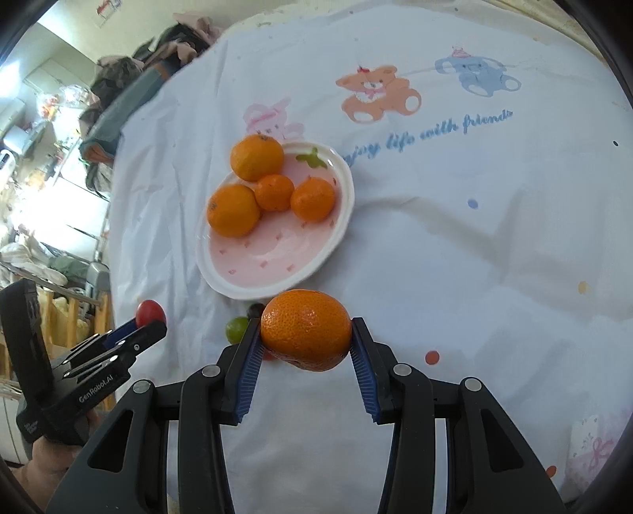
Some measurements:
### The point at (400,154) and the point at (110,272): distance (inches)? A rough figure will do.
It's about 21 inches.

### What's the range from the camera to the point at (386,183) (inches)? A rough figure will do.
Close to 9 inches.

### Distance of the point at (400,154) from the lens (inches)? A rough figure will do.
Looks like 9 inches.

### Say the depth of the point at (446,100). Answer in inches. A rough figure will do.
About 8 inches from the camera.

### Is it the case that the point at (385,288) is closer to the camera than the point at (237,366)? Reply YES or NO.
NO

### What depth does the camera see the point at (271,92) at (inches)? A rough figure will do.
The point at (271,92) sits about 14 inches away.

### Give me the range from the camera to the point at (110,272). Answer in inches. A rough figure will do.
That's 15 inches.

